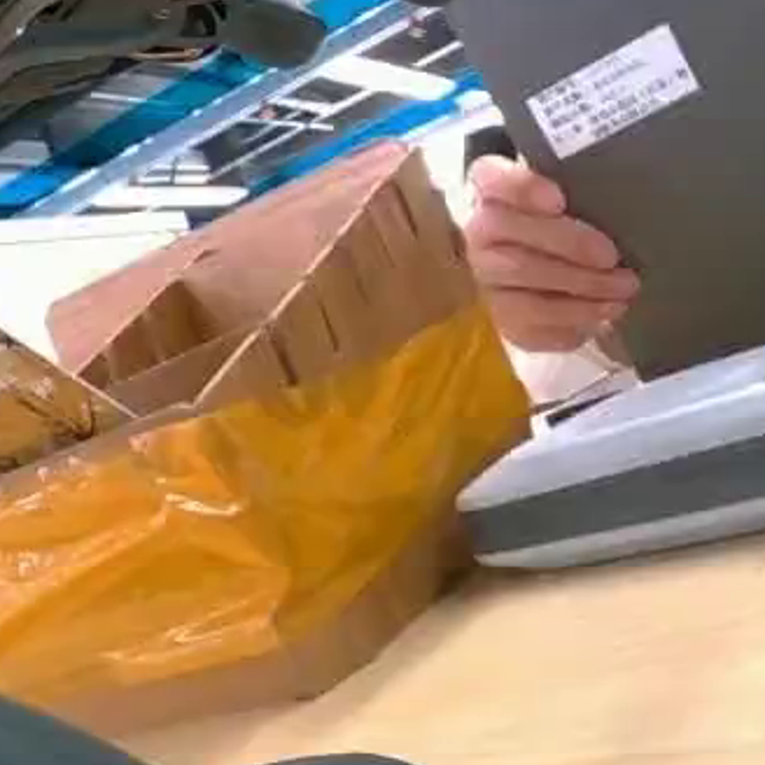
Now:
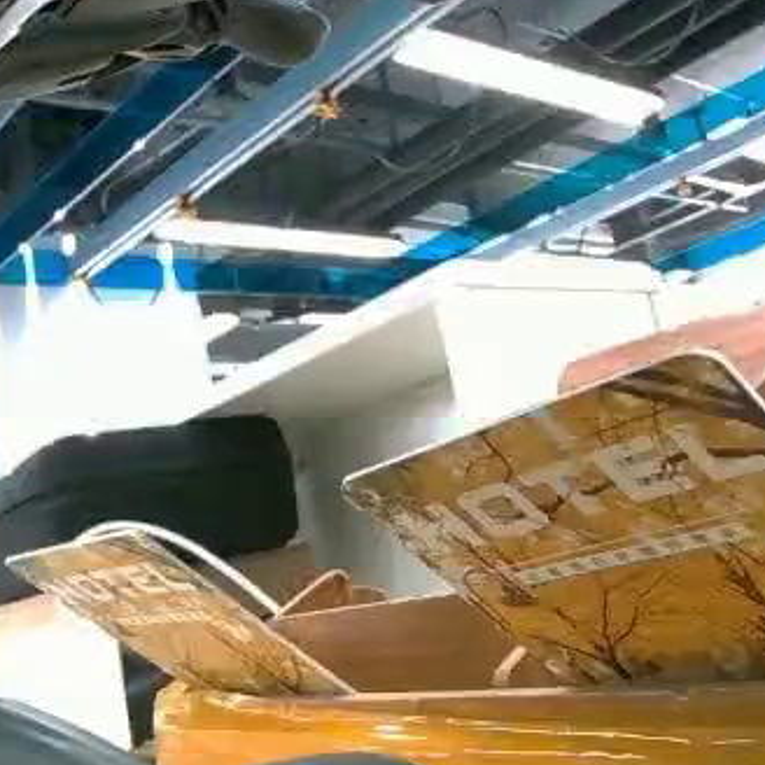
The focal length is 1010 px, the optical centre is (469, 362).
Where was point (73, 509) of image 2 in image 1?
out of view
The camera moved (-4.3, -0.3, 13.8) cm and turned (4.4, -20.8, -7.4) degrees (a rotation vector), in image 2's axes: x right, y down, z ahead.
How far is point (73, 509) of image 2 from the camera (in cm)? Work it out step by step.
Match in image 1: out of view, so can't triangulate
Depth ≈ 70.6 cm
